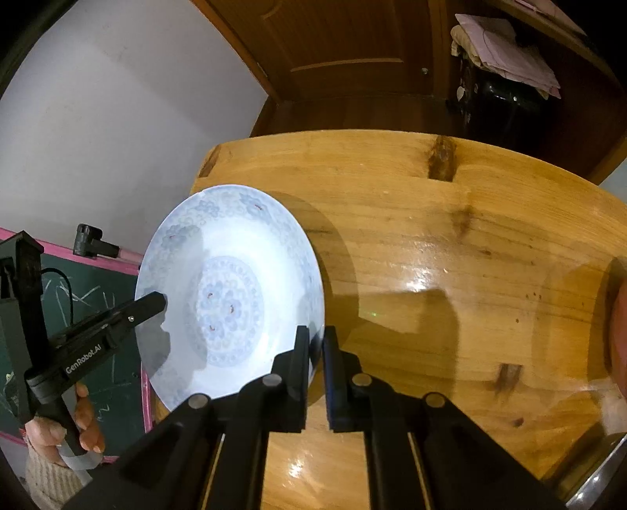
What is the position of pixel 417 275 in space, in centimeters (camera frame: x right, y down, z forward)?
(6.0, 0.3, 13.0)

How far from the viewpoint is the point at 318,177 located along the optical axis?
0.535 feet

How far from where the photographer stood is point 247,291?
0.156m

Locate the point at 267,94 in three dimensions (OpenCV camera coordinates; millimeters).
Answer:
(-258, -961, 1034)

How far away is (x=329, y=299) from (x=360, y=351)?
0.037 metres

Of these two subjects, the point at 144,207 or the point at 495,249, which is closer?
the point at 495,249

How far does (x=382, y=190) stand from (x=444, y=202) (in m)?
0.041

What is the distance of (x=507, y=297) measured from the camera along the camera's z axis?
10.7 centimetres

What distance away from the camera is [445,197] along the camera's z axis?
130 millimetres

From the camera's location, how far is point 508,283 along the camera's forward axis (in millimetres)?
108

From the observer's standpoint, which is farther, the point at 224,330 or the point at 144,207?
the point at 144,207

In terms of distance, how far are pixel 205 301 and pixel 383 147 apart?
0.570ft

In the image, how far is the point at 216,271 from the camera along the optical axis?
0.553 feet

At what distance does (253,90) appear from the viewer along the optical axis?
3.060ft

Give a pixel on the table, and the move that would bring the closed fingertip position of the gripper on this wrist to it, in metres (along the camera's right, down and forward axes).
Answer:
[451, 243], offset (0.080, -0.052, -0.004)

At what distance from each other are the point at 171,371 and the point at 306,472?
0.433ft

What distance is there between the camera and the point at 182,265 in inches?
7.09

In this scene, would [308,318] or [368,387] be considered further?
[308,318]
